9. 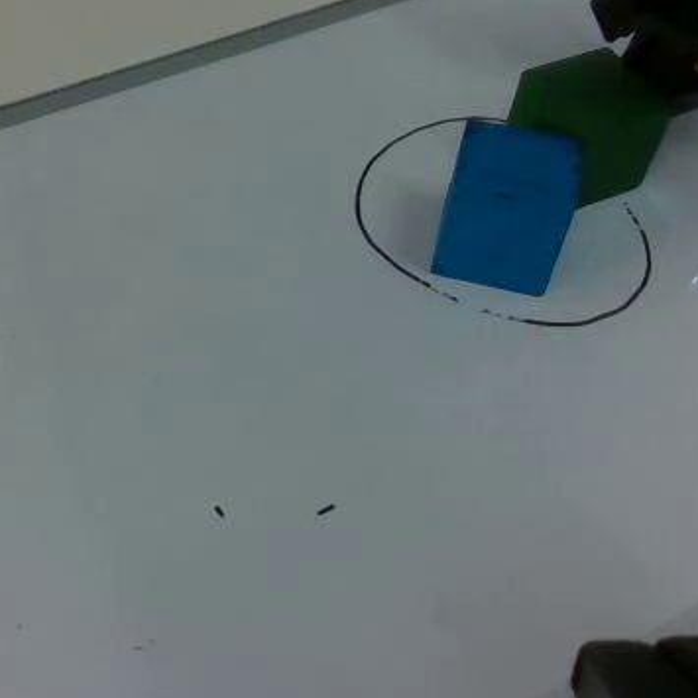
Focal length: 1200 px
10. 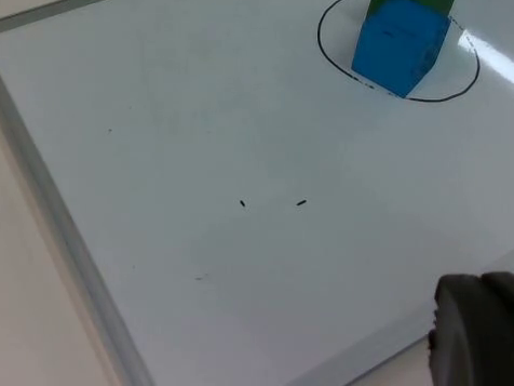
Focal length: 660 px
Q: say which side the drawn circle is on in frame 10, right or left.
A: right
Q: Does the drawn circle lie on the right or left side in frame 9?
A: right
